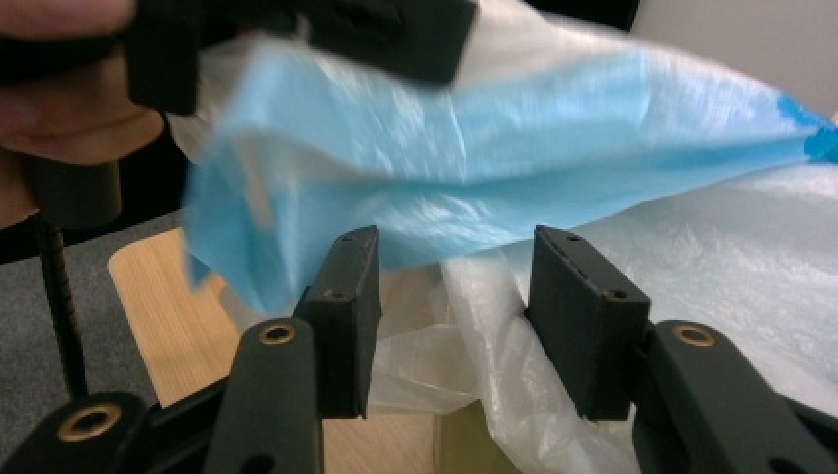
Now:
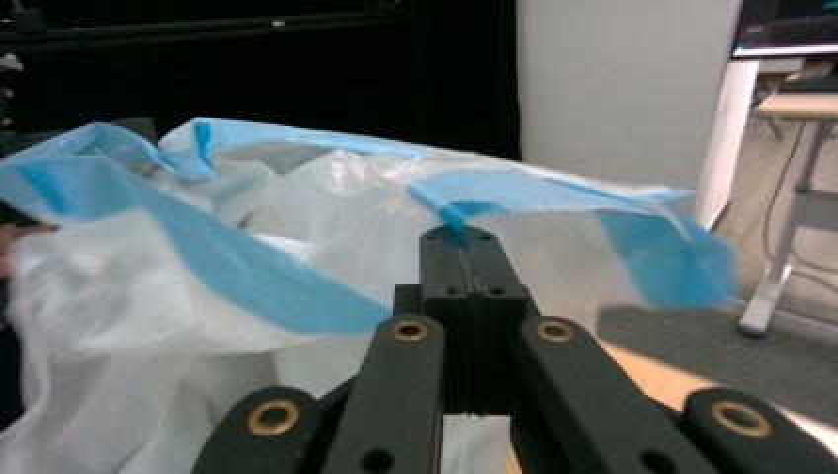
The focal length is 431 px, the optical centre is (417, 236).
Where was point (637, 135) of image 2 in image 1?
[775, 54]
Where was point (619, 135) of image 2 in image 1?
[752, 51]
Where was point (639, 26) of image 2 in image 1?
out of view
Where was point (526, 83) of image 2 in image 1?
out of view
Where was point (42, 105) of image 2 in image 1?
out of view
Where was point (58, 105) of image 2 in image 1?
out of view
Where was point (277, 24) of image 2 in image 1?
out of view
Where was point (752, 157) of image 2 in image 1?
out of view
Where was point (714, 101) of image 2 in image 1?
out of view
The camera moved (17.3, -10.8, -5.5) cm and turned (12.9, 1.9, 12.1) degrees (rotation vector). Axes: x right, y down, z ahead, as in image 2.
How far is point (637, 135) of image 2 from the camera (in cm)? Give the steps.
Same point in image 1: (775, 54)
Lens distortion: small
Without the rotation = (775, 54) rotated by (-12.9, -1.9, -12.1) degrees = (693, 102)
Shift in x = 693 - 637 = 56 px
Pixels from centre = 693 - 417 = 276 px
Depth = (focal length * move right - pixels from centre * move ahead) / shift = (431 * 17.3 - 276 * (-5.5)) / 56 = (7456.3 - (-1518)) / 56 = 8974.3 / 56 = 160.3 cm
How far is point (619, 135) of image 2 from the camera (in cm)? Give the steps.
Same point in image 1: (752, 51)
Lens distortion: small
Without the rotation = (752, 51) rotated by (-12.9, -1.9, -12.1) degrees = (673, 103)
Shift in x = 673 - 619 = 54 px
Pixels from centre = 673 - 417 = 256 px
Depth = (focal length * move right - pixels from centre * move ahead) / shift = (431 * 17.3 - 256 * (-5.5)) / 54 = (7456.3 - (-1408)) / 54 = 8864.3 / 54 = 164.2 cm
